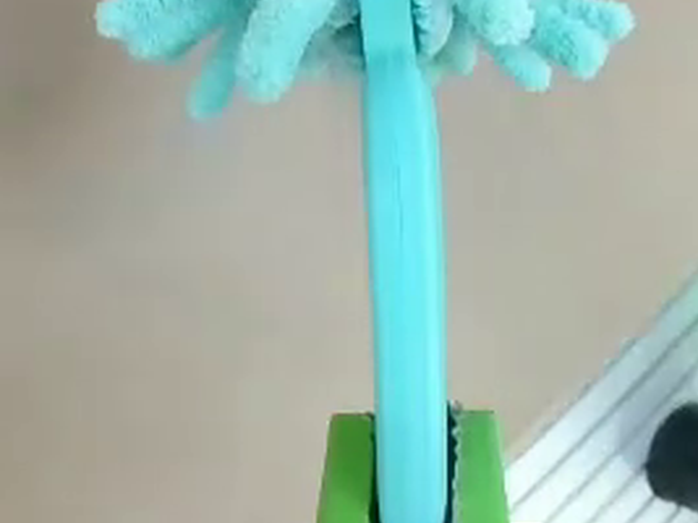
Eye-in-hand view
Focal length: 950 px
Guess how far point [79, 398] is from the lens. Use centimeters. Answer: 36.3 centimetres
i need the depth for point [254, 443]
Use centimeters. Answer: 39.7 centimetres
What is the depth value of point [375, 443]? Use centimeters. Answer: 12.6 centimetres
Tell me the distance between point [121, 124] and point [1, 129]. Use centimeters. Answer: 4.7 centimetres
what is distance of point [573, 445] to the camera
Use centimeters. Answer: 65.7 centimetres
